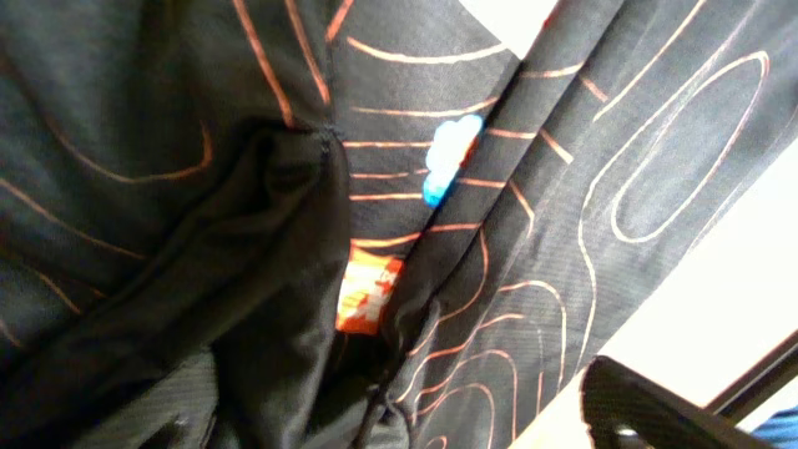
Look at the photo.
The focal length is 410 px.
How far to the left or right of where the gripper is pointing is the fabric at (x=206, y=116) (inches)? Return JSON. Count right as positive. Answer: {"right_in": -1.2}
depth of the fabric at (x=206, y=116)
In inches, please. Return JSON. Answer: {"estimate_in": 2.6}
